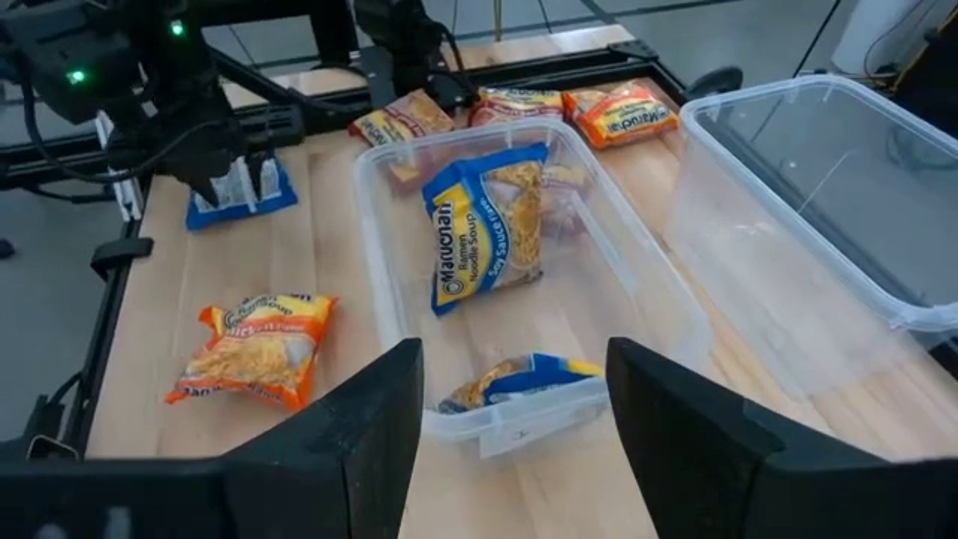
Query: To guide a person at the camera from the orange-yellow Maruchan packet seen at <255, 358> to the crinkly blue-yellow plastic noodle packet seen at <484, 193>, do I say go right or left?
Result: right
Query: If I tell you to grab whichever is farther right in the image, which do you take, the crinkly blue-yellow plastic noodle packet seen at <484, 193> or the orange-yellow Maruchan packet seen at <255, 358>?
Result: the crinkly blue-yellow plastic noodle packet
